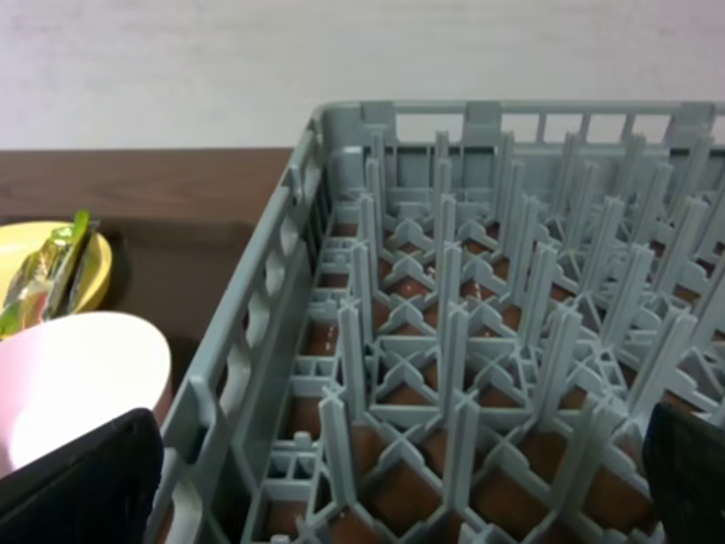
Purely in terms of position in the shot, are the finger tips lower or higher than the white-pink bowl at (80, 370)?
Lower.

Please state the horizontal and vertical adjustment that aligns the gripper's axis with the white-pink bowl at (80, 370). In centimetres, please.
19.1 centimetres left; 10.8 centimetres down.

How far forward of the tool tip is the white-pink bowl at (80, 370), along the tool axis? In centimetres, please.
17.1 centimetres.

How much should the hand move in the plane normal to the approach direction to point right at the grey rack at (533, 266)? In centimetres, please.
8.1 centimetres right; 4.6 centimetres down.

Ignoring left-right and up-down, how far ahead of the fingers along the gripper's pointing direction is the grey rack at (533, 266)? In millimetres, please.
190 millimetres.

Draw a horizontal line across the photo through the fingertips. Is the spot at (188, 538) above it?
No.

